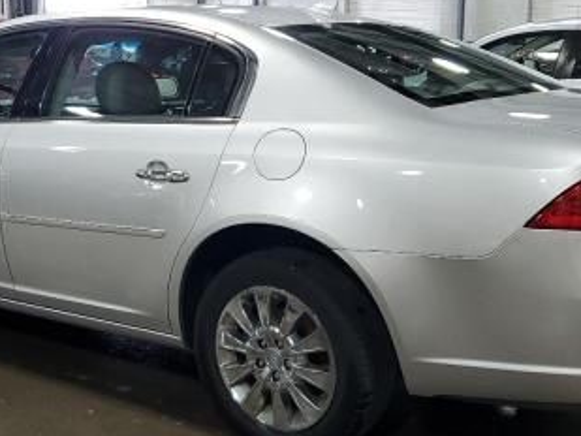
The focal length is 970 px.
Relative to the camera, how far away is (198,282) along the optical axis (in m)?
3.29

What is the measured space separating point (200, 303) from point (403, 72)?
1.04m

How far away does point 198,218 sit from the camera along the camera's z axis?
3143 millimetres

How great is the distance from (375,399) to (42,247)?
143 cm

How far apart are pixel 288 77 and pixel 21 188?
117cm

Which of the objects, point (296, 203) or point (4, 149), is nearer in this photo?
point (296, 203)

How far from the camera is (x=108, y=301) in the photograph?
3480 mm

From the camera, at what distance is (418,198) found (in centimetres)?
276

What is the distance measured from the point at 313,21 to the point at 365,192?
40.7 inches

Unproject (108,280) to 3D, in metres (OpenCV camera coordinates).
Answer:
(-0.66, 0.23, 3.45)

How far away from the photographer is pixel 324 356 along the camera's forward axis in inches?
119

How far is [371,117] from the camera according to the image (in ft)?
9.70

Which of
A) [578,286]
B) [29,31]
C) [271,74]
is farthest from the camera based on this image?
[29,31]

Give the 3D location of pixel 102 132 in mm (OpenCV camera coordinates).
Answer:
(-677, -308, 3461)

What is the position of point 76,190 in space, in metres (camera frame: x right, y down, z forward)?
(-0.77, -0.10, 3.46)

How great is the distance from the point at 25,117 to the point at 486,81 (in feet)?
5.74

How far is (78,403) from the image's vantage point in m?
3.61

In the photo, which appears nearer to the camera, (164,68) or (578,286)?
(578,286)

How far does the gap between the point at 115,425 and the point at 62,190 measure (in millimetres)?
868

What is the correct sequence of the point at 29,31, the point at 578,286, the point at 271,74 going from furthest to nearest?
the point at 29,31 → the point at 271,74 → the point at 578,286

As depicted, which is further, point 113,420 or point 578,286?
point 113,420

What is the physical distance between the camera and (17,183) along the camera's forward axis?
143 inches

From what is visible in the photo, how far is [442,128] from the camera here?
2.86 m
